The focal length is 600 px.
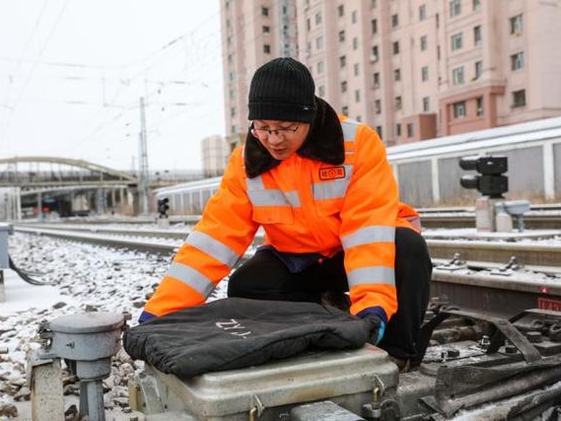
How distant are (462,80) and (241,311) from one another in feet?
131

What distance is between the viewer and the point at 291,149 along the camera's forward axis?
94.4 inches

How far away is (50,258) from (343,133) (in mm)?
11125

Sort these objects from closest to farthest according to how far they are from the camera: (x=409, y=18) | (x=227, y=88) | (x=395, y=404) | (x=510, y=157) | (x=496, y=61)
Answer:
(x=395, y=404)
(x=510, y=157)
(x=496, y=61)
(x=409, y=18)
(x=227, y=88)

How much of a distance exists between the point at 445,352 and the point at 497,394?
0.72 metres

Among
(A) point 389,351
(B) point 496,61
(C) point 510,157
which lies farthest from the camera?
(B) point 496,61

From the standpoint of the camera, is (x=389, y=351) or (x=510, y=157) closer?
(x=389, y=351)

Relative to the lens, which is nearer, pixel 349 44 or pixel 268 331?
pixel 268 331

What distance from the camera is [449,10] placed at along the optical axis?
1560 inches

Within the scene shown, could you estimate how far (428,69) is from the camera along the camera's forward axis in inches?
1816

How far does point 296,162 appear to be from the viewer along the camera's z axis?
8.06 ft

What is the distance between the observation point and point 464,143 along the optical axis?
63.6 feet

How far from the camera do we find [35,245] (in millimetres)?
17810

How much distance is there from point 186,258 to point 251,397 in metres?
0.90

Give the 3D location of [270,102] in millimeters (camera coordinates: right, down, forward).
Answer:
(-37, -406, 2230)

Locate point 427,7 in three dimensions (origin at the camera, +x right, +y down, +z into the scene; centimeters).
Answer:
(1136, -1571, 4609)

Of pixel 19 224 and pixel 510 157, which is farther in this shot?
pixel 19 224

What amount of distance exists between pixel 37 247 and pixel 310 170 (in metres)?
15.5

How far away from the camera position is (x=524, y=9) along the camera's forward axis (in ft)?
113

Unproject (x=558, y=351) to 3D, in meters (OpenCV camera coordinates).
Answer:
(1.17, 0.59, 2.51)

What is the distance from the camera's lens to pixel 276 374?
5.72ft

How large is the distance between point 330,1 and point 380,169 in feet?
176

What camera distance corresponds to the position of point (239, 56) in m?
56.7
